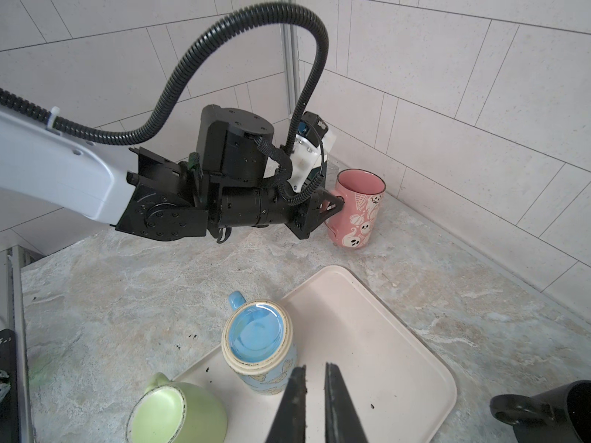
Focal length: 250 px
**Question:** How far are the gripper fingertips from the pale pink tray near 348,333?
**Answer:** Distance is 12.9 in.

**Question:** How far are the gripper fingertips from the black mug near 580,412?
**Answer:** Distance is 15.5 in.

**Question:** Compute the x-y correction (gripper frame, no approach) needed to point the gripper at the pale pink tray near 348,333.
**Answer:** To line the gripper up with the pale pink tray near 348,333 in its own frame, it should move 2.3 in right and 8.7 in down.

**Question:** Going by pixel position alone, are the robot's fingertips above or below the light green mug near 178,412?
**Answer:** In the picture, the robot's fingertips are above the light green mug near 178,412.

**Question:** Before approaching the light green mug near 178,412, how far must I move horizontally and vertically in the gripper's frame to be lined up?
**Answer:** Move the gripper 5.3 in left and 6.8 in down.

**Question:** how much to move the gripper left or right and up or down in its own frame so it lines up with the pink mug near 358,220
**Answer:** To center the pink mug near 358,220 on the tool axis, the gripper moves 3.2 in right and 3.4 in down.

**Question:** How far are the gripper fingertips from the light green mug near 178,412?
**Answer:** Distance is 9.4 in.

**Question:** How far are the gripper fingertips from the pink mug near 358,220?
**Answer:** Distance is 14.5 in.

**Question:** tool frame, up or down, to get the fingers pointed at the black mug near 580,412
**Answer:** For pointing at the black mug near 580,412, the required vertical shift in the gripper's frame is down.

